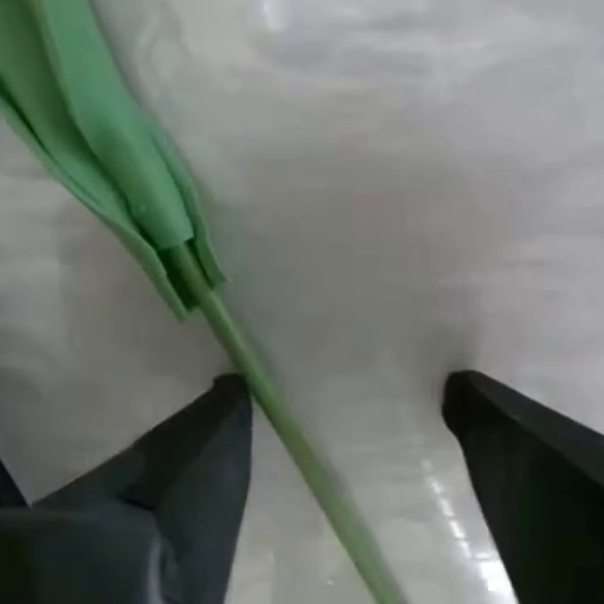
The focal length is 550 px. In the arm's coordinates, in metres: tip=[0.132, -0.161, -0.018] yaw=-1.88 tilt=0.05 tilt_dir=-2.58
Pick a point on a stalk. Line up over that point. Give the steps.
Stalk: pixel (277, 413)
Going straight down, the gripper lands at: (355, 401)
Offset right in the picture ≈ -0.015 m
Offset up in the picture ≈ -0.002 m
Picture right, in the arm's axes = (cos(yaw), sin(yaw)) = (cos(-1.88), sin(-1.88)) = (-0.304, -0.953)
Picture up, in the arm's axes = (-sin(yaw), cos(yaw)) = (0.953, -0.304)
Move = offset right · picture right + offset up · picture up = -0.015 · (-0.304, -0.953) + (-0.002) · (0.953, -0.304) = (0.003, 0.015) m
Target = tip + move = (0.132, -0.161) + (0.003, 0.015) = (0.135, -0.146) m
Length of the move = √(0.003² + 0.015²) = 0.015 m
Lined up before the move (within 0.02 m)? 0.015 < 0.02, so yes
